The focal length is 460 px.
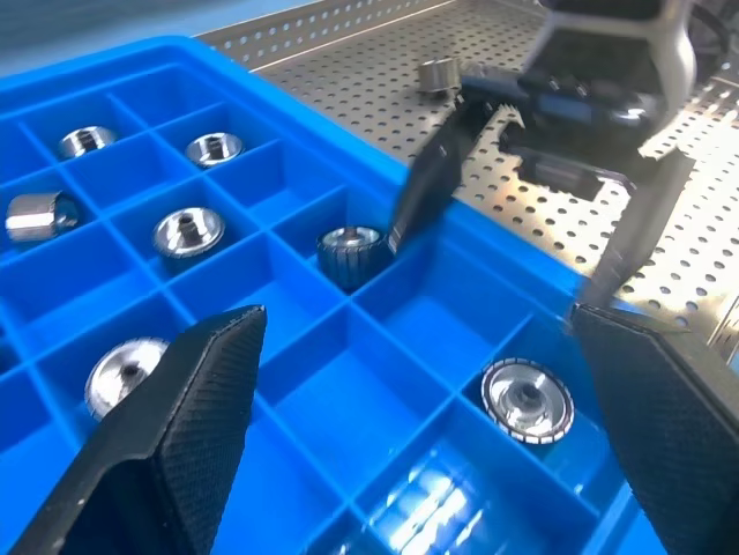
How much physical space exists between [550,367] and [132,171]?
246mm

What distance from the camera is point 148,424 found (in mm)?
61

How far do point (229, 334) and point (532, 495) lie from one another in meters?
0.124

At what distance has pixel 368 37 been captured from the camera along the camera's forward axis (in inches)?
18.49

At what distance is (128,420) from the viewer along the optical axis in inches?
2.44

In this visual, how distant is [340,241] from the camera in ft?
0.710

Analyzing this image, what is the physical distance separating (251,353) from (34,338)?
159mm

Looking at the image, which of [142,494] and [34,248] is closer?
[142,494]

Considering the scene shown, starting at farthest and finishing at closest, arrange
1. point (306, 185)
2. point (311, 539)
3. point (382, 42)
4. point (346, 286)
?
point (382, 42)
point (306, 185)
point (346, 286)
point (311, 539)

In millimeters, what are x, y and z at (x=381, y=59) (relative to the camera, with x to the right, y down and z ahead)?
(11, -218, 436)

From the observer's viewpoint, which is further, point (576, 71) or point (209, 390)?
point (576, 71)

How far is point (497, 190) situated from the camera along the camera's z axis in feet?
1.018

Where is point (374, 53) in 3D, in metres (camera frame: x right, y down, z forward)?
(0.005, -0.227, 0.443)

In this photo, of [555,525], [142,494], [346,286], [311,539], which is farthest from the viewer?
[346,286]

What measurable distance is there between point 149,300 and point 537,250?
0.157m

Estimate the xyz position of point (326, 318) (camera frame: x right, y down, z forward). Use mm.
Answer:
(-17, 14, 179)

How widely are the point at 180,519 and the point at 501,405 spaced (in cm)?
12.9

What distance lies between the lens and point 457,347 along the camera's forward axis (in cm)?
20.5

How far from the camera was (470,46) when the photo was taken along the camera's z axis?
0.459m

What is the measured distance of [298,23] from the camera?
16.70 inches

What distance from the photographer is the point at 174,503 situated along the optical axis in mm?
61

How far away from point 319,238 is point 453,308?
0.072 meters

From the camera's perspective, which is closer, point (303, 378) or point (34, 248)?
point (303, 378)
